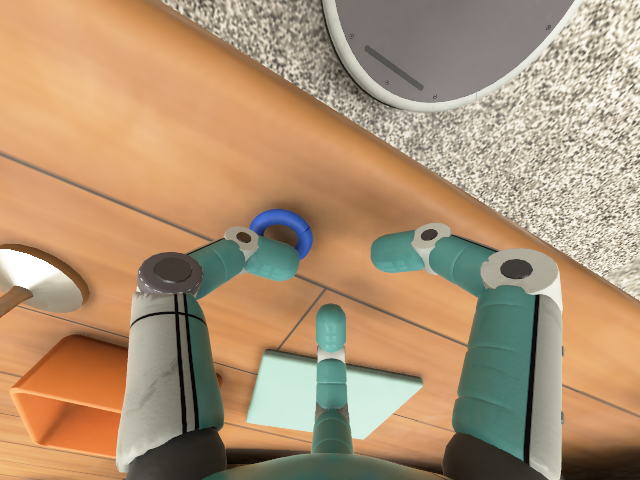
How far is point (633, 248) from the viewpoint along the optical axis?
3.397 feet

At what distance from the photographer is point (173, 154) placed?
100 millimetres

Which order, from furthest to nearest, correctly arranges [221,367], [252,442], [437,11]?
1. [437,11]
2. [252,442]
3. [221,367]

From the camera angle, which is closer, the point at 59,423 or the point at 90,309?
the point at 90,309

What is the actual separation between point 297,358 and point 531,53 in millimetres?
732

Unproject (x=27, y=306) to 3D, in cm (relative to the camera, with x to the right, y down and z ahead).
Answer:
(-19.7, 4.5, 16.0)

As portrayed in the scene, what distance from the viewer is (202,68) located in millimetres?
84

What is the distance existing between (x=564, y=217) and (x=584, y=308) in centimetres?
117.6

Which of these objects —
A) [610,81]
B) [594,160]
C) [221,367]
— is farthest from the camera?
[594,160]

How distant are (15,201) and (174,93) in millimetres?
104

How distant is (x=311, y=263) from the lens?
13.1cm

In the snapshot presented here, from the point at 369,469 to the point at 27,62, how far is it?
15.2 centimetres

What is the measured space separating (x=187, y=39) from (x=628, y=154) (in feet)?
4.45

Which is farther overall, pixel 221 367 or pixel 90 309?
pixel 221 367

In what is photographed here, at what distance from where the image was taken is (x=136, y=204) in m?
0.11

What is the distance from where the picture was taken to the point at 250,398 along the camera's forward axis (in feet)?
0.74

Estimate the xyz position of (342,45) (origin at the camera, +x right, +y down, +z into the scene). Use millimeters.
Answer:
(47, -408, 497)

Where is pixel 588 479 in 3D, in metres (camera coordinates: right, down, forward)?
(0.382, 0.341, 0.337)

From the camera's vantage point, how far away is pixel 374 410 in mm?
215

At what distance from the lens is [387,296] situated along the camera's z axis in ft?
0.47

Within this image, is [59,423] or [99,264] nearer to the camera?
[99,264]

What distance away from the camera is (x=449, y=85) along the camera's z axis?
528 millimetres

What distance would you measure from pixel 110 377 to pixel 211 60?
20.7 cm
